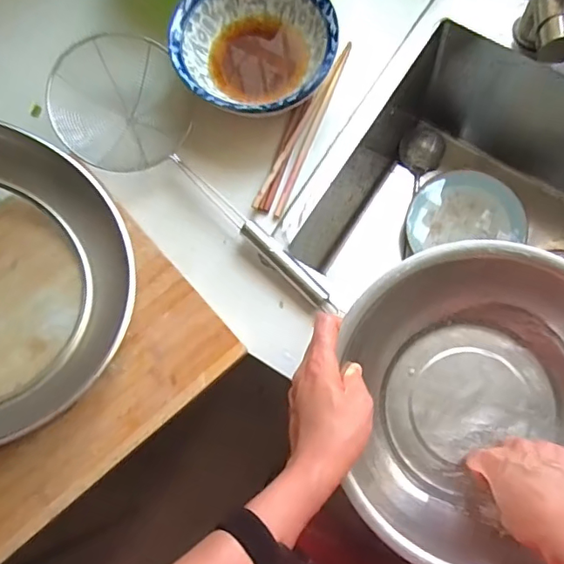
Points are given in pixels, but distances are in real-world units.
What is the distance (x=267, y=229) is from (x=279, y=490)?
0.30 m

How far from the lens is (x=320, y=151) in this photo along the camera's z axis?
0.61 m

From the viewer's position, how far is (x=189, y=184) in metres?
0.60

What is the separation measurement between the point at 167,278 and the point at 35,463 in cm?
22.4

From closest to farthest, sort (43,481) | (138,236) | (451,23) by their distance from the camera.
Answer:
(43,481) → (138,236) → (451,23)

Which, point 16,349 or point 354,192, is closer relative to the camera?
point 16,349

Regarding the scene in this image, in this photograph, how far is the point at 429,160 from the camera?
2.634 ft

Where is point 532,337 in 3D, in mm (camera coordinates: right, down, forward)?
(253, 56, 524)

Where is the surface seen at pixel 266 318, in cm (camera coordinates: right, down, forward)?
(-1.7, 4.0, 57.7)

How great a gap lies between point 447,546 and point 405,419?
0.12 m

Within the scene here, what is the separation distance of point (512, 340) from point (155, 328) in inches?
14.48

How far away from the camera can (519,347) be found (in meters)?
0.53

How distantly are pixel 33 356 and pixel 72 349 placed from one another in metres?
0.05

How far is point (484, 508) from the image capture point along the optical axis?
1.573ft

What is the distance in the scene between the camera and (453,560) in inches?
18.70

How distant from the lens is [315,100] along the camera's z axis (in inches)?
24.66

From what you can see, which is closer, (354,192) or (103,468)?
(103,468)

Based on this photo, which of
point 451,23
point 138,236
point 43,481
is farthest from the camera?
point 451,23

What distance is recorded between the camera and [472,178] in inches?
30.47

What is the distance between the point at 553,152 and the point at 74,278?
827 mm

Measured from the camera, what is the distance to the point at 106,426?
536mm

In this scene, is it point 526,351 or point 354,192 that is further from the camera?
point 354,192

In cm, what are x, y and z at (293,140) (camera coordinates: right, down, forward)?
(1.3, -15.9, 61.2)
